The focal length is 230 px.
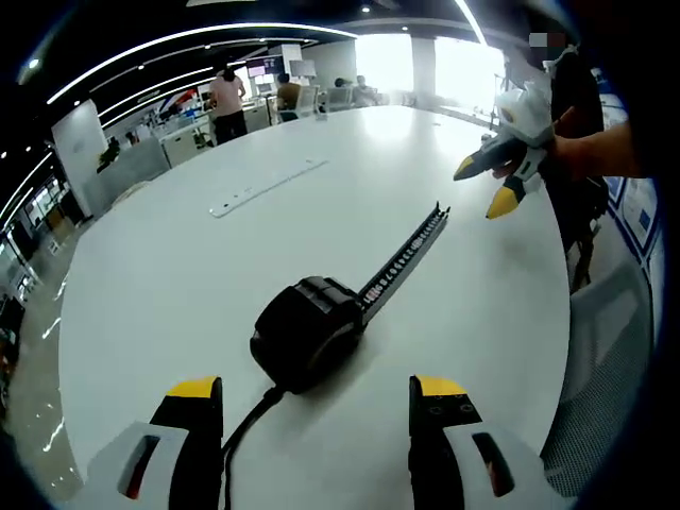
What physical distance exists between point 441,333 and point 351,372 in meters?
0.10

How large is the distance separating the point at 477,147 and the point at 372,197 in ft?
1.99

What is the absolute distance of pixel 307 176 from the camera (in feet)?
1.43

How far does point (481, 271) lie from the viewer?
0.24m

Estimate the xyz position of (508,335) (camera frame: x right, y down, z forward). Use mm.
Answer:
(192, 73, 183)

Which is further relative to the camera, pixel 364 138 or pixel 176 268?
pixel 364 138

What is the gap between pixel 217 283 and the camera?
26.3 centimetres

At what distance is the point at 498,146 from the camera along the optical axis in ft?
0.71

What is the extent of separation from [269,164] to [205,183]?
0.18m

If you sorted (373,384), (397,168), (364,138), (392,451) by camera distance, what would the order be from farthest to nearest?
(364,138) > (397,168) > (373,384) > (392,451)

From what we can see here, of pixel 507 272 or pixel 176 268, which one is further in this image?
pixel 176 268

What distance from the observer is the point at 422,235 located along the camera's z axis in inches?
11.50

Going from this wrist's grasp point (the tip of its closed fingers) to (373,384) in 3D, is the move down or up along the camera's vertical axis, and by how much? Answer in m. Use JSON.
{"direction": "down", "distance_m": 0.041}

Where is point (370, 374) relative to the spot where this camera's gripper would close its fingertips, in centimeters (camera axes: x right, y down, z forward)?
(3.0, 3.4, 6.5)

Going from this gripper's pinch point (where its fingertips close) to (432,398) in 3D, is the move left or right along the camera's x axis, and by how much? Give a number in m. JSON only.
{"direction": "right", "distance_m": 0.040}

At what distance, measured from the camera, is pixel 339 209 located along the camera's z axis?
34.3 centimetres

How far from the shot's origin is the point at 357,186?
39.0 cm

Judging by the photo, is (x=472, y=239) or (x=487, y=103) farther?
(x=487, y=103)

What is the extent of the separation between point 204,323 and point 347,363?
0.17 m

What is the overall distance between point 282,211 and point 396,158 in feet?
1.05

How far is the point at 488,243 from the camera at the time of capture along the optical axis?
0.28 metres

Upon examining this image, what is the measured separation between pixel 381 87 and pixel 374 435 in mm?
5237

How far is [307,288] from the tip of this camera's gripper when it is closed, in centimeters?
5.9

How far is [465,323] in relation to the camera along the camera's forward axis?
0.659ft

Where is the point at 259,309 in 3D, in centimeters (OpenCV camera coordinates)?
(-7.8, 4.5, 23.3)

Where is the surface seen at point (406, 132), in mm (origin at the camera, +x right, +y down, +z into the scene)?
(268, -490, 677)

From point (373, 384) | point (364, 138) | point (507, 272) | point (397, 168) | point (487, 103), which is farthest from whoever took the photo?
point (487, 103)
